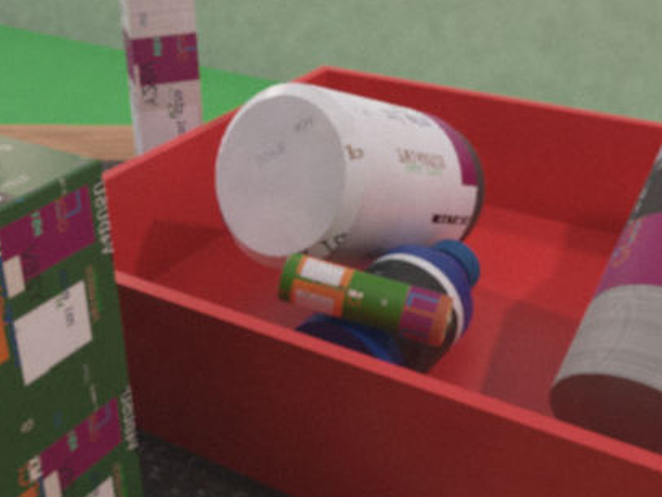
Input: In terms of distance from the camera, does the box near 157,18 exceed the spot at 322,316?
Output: Yep.
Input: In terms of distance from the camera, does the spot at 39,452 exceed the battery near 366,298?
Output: Nope.
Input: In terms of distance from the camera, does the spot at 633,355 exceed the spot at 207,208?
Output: Nope.
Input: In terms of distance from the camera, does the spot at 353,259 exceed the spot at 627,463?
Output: Yep.
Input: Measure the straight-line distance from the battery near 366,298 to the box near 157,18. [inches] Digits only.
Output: 12.9
